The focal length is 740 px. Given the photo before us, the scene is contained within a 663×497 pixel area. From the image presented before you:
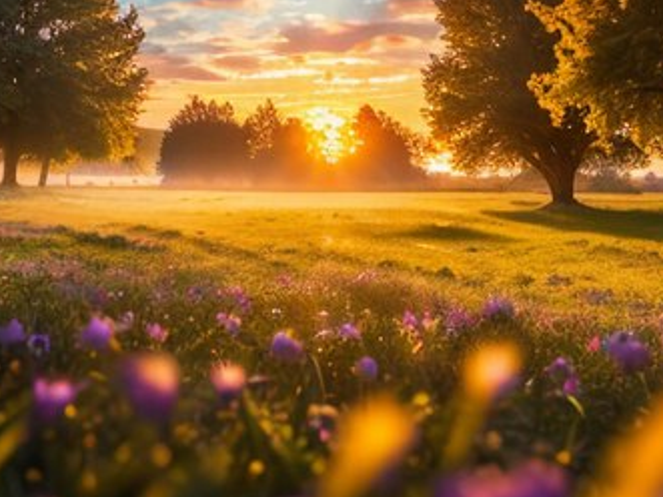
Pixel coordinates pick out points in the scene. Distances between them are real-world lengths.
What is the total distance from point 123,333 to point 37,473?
2242 millimetres

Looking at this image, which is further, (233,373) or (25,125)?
(25,125)

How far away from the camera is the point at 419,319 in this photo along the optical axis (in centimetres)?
579

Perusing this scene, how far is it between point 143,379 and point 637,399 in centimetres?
263

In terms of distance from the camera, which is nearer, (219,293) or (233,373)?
(233,373)

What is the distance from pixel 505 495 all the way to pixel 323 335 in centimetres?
314

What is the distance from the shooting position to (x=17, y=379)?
9.50 ft

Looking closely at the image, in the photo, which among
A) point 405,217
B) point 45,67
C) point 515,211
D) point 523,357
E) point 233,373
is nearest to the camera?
point 233,373

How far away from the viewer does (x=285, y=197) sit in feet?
217

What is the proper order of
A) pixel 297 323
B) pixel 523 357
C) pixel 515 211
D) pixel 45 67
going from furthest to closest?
pixel 45 67
pixel 515 211
pixel 297 323
pixel 523 357

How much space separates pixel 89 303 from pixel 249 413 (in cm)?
306

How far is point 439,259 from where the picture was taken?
18483 millimetres

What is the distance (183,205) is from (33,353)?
43056 millimetres

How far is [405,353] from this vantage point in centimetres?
402

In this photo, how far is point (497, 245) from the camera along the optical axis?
23013mm

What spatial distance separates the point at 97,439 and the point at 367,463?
1375 millimetres

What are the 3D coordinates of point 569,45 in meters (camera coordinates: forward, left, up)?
(30.69, -10.13, 8.63)

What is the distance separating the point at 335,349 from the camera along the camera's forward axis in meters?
4.14

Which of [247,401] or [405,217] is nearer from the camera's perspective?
[247,401]

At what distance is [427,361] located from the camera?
3753 mm

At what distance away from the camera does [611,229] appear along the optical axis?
28917mm

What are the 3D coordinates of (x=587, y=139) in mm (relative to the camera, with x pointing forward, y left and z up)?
(45109, -15965, 6789)

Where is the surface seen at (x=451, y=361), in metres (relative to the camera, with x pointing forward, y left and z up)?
(3.93, -0.64, -0.60)
